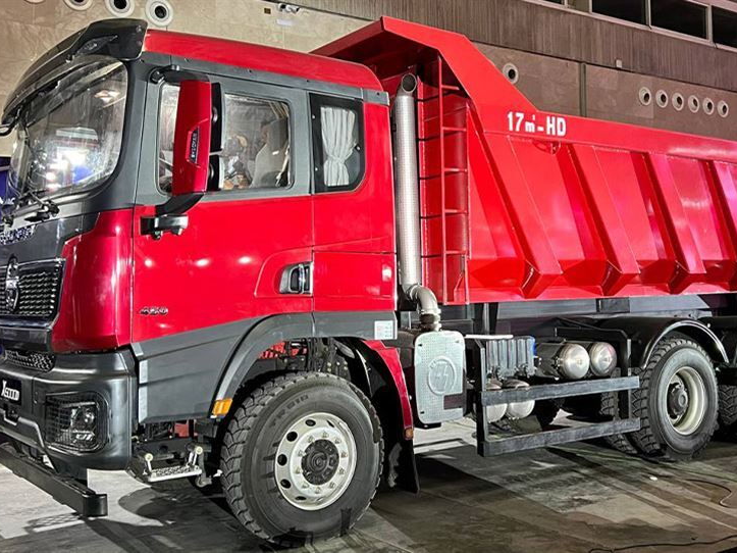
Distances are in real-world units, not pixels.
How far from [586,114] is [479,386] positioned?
35.0 feet

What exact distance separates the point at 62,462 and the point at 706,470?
5.34 metres

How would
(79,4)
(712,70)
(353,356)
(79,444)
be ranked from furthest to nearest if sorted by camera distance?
1. (712,70)
2. (79,4)
3. (353,356)
4. (79,444)

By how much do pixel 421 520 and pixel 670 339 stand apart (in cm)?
328

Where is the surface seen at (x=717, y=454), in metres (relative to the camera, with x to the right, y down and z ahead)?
(3.43, 1.75, 7.58)

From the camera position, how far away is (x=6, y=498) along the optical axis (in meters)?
6.78

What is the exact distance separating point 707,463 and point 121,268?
560 cm

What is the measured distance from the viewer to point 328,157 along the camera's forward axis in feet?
17.3

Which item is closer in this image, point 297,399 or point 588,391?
point 297,399

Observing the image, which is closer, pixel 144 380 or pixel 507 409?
pixel 144 380

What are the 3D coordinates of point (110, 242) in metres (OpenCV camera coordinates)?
(-1.42, -0.19, 4.38)

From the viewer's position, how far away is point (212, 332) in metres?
4.76

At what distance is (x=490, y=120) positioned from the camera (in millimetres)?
6168

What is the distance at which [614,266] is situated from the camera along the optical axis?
7065 mm

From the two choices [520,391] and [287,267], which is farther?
[520,391]

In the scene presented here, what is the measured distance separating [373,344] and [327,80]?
6.01ft

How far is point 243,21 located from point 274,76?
6704 mm

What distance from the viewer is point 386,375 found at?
5.55m

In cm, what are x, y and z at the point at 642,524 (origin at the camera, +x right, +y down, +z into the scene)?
(190, 172, 535)

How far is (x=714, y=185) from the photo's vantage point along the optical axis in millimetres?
8009

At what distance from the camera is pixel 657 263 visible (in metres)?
7.51

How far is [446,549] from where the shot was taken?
4.99 m

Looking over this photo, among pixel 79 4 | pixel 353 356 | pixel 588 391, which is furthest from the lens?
pixel 79 4
